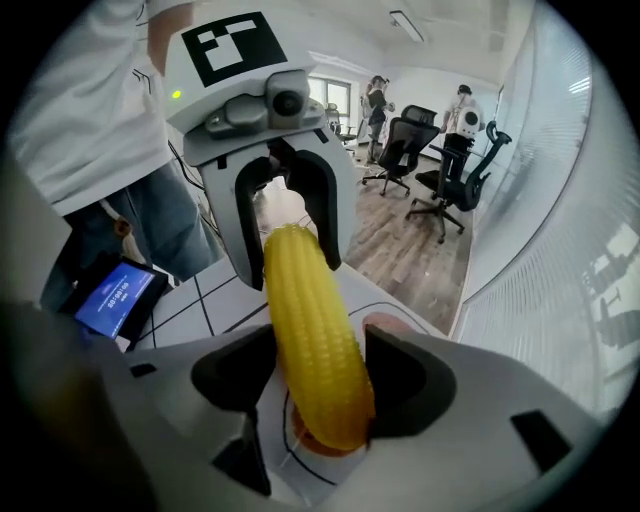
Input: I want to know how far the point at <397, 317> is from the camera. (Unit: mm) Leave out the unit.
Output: 116
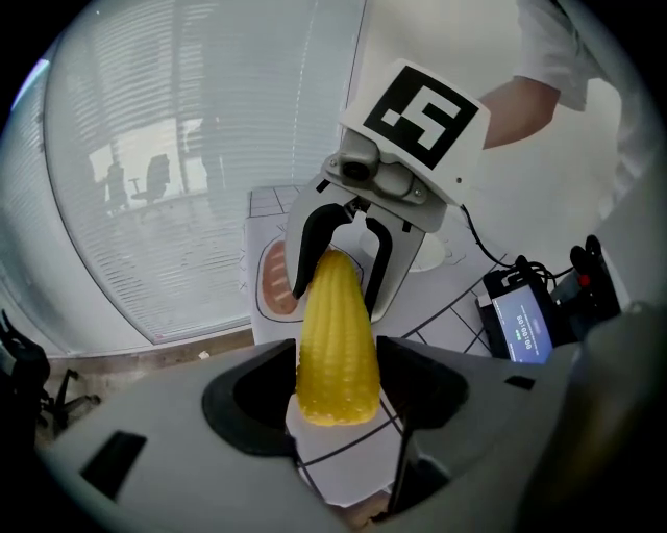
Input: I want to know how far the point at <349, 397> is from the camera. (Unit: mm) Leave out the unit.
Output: 62
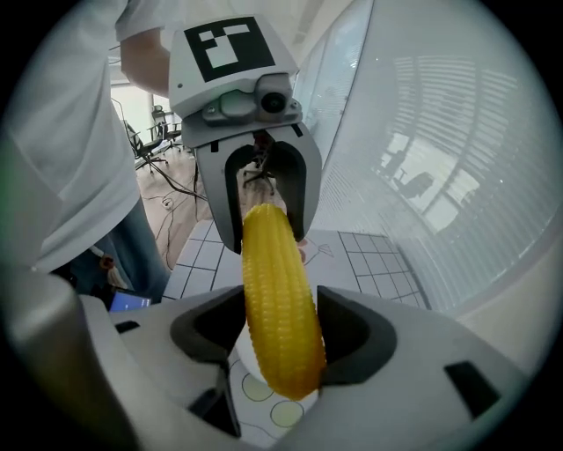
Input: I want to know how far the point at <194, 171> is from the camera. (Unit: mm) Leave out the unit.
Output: 1732
